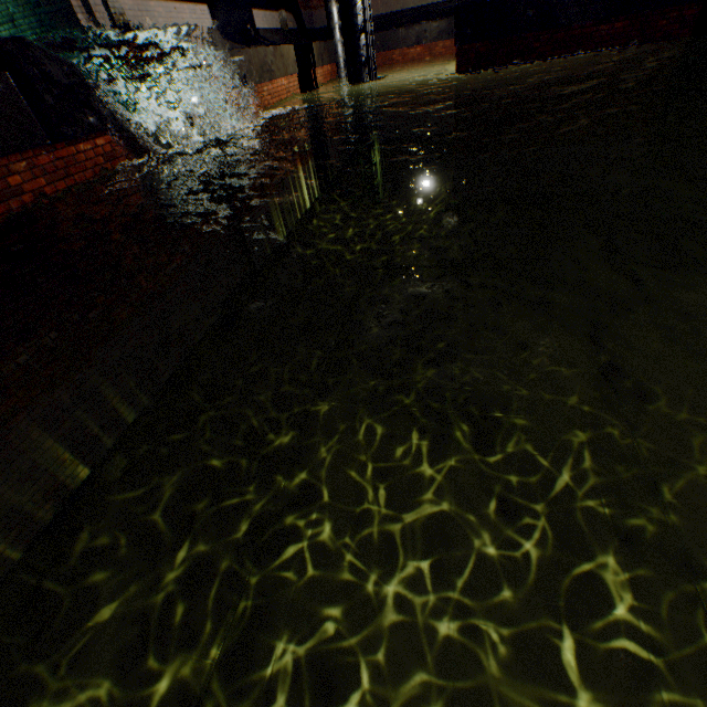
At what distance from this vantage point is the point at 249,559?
454cm

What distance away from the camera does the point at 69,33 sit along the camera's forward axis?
23.1ft

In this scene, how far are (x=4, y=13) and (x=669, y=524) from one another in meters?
15.1

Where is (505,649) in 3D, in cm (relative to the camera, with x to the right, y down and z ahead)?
(161, 313, 375)

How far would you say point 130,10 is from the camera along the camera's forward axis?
7.85 metres

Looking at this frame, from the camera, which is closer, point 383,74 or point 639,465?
point 639,465

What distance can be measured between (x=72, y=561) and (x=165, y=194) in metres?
5.55

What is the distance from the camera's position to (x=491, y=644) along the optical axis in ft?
12.4

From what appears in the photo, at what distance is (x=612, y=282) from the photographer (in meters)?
7.70

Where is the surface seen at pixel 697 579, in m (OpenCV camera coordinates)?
(3.65, 2.40, 3.75)

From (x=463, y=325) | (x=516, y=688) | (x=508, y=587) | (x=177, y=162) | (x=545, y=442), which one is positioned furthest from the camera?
(x=463, y=325)

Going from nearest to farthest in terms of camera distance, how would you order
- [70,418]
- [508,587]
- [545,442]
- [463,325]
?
[508,587] < [70,418] < [545,442] < [463,325]

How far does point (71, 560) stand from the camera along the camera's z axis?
4.31 m

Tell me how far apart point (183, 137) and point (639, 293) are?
9.46 meters

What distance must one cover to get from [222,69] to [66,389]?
700 centimetres

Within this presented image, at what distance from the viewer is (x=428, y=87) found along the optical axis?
16.9 metres

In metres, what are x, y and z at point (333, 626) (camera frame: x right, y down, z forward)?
(-0.24, 3.17, 4.10)

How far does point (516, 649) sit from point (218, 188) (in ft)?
30.0

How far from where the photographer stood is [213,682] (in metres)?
3.76

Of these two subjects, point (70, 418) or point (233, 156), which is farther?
point (233, 156)

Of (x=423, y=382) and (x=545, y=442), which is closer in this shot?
(x=545, y=442)

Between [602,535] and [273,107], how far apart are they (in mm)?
11194

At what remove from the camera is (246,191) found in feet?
27.9
